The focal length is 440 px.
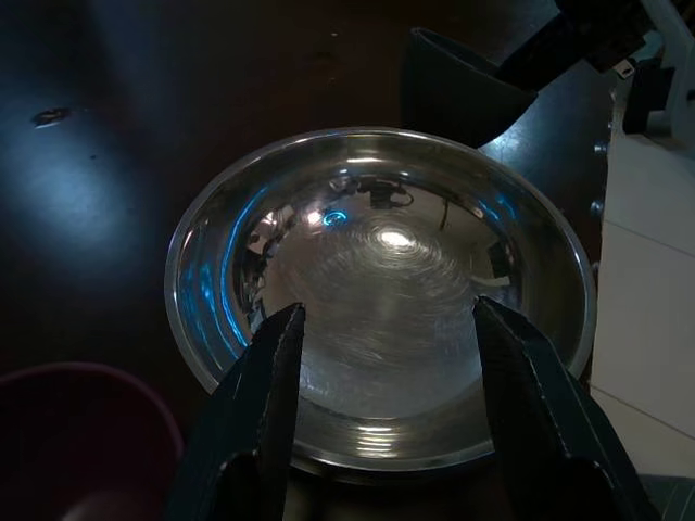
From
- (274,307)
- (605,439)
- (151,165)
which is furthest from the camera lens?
(151,165)

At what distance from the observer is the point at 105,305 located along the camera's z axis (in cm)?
21.6

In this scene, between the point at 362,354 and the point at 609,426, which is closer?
the point at 609,426

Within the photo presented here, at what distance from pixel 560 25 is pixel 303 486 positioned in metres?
0.26

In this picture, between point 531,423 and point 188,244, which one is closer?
point 531,423

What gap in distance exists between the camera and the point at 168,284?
0.562ft

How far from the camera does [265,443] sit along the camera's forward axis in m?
0.07

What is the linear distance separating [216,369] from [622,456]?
12.4cm

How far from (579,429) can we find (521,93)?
23.3cm

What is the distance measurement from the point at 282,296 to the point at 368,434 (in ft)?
0.26

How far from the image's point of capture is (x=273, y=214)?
231 mm

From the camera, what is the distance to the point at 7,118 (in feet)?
1.03

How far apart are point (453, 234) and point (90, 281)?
19.3 centimetres

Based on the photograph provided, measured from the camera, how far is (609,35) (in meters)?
0.22

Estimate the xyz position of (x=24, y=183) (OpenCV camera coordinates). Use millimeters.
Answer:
(-203, -48, 270)

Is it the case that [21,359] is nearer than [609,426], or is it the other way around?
[609,426]

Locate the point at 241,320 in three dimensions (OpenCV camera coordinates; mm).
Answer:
(-48, 26, 193)

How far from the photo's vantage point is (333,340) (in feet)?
0.66

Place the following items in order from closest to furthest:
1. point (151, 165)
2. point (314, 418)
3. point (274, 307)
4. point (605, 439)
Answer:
point (605, 439) < point (314, 418) < point (274, 307) < point (151, 165)

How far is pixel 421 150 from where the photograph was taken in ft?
0.79

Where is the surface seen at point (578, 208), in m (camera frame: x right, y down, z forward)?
(0.147, -0.033, 0.280)

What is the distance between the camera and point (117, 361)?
196 millimetres

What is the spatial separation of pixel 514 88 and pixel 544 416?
23.1 cm
